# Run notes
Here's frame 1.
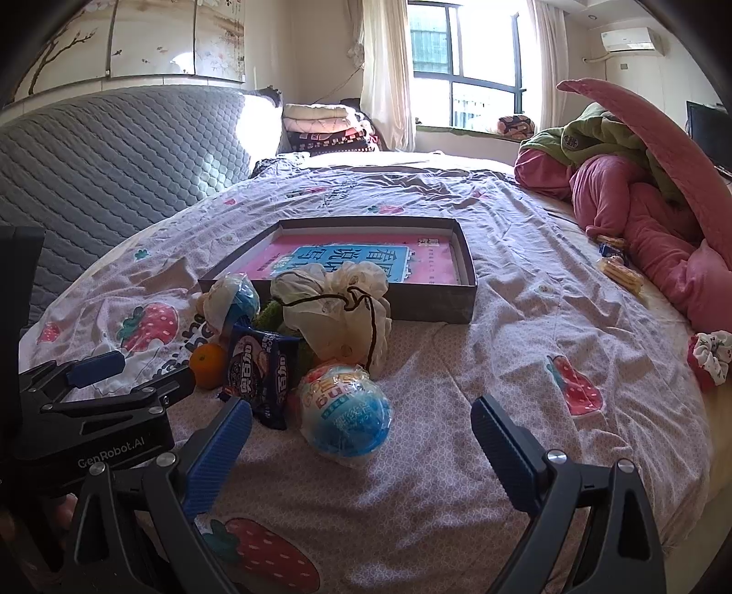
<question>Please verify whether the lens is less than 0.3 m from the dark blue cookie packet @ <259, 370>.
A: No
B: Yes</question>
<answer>B: Yes</answer>
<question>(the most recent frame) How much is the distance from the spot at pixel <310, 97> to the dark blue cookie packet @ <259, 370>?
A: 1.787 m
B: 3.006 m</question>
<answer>B: 3.006 m</answer>
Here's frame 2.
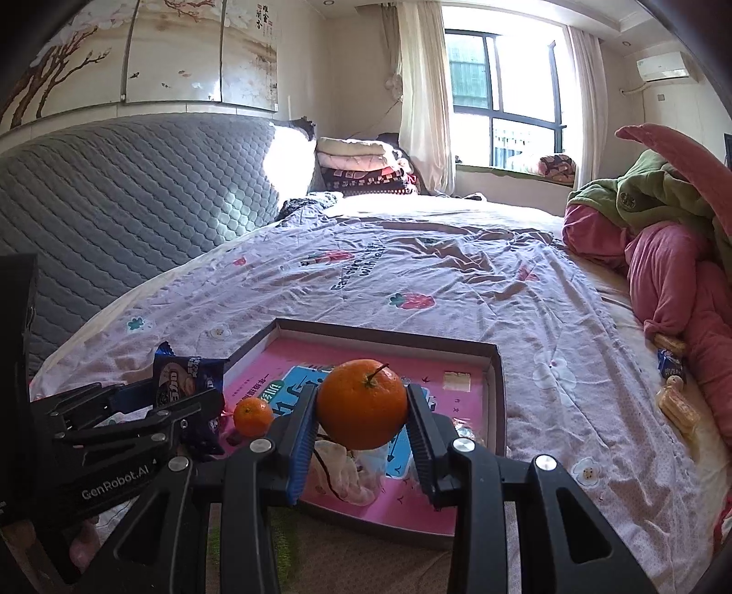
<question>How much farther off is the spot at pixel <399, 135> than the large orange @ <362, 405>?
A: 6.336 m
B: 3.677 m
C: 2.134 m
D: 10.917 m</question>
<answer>C: 2.134 m</answer>
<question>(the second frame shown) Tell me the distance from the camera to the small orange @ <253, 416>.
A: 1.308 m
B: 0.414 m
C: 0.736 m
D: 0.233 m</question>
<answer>D: 0.233 m</answer>
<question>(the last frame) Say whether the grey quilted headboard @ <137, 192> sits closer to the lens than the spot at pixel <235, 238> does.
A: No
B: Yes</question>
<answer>B: Yes</answer>
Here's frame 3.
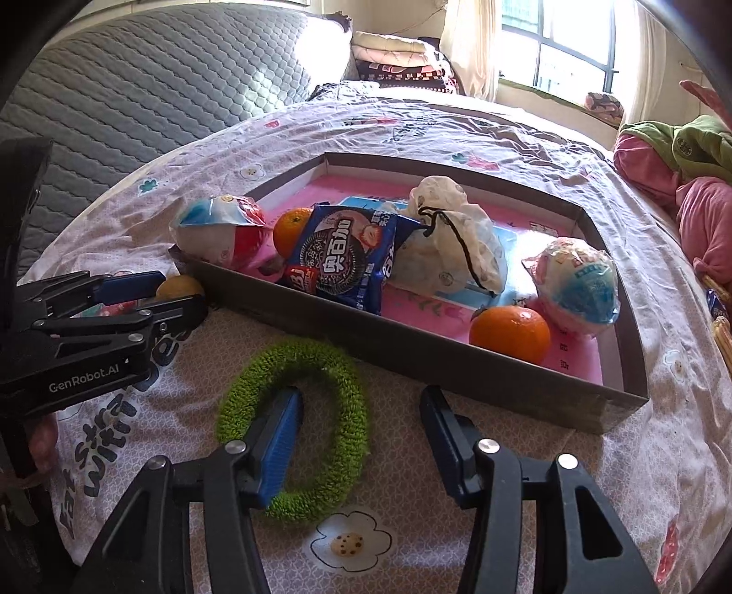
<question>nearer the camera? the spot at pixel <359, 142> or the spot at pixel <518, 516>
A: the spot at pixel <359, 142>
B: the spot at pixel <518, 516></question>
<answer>B: the spot at pixel <518, 516></answer>
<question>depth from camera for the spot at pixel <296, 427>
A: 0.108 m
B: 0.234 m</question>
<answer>A: 0.108 m</answer>
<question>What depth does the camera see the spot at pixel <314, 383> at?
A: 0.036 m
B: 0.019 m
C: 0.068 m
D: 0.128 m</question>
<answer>D: 0.128 m</answer>
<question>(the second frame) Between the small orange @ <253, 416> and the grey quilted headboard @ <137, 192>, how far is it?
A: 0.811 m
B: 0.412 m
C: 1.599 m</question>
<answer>A: 0.811 m</answer>
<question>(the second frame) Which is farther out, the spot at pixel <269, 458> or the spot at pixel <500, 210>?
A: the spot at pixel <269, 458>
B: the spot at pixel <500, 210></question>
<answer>B: the spot at pixel <500, 210></answer>
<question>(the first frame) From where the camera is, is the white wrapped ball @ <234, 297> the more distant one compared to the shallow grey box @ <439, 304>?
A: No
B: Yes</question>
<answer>A: No</answer>
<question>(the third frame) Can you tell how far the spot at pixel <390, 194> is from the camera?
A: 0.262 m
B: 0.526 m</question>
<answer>A: 0.262 m</answer>
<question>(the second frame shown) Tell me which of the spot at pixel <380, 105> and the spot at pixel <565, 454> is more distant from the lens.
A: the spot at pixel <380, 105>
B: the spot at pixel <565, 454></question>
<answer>A: the spot at pixel <380, 105></answer>
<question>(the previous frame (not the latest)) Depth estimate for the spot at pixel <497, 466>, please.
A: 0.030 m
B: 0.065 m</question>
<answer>B: 0.065 m</answer>
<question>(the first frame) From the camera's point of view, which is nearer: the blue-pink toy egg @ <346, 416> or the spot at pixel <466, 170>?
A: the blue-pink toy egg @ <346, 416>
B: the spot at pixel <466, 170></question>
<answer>A: the blue-pink toy egg @ <346, 416></answer>
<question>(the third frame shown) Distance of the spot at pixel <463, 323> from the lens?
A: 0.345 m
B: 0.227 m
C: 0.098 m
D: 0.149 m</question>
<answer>D: 0.149 m</answer>
